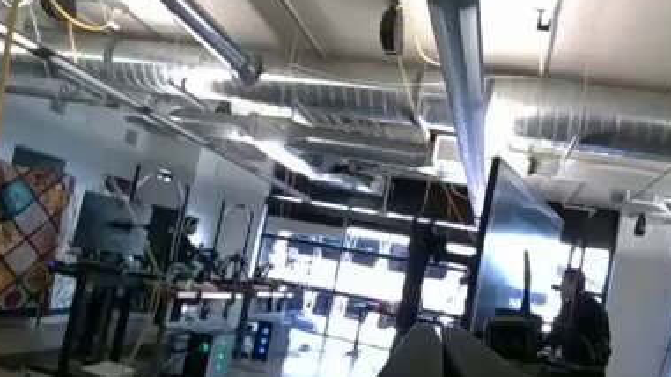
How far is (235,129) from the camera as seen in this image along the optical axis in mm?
5643

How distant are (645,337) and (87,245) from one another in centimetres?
463.8

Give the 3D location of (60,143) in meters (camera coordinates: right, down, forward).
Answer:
(-2.604, -0.410, 5.738)

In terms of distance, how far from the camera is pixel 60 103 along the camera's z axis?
5831 millimetres

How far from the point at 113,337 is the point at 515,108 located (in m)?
3.402

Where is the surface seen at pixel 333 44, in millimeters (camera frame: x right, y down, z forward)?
(0, -1041, 4318)

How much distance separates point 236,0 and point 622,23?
247.4 cm

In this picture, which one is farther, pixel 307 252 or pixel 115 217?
pixel 307 252

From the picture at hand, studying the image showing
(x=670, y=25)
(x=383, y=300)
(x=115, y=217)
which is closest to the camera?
(x=670, y=25)

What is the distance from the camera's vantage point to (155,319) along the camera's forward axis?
14.502ft

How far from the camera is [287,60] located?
14.971 feet

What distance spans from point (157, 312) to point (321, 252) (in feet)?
5.322

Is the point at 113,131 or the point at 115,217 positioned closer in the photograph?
the point at 115,217

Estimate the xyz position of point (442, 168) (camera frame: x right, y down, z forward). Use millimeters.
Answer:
(1020, -185, 5352)

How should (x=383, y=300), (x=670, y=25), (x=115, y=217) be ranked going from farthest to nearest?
(x=383, y=300), (x=115, y=217), (x=670, y=25)

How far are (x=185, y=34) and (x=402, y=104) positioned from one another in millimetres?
1822

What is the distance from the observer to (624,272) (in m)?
5.066

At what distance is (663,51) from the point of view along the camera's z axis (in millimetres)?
3462

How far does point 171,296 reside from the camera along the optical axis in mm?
4390

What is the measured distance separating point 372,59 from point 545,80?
1271mm

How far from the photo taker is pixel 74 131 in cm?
577.5

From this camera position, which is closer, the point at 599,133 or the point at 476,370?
the point at 476,370

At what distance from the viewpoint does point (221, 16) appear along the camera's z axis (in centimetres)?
428.3
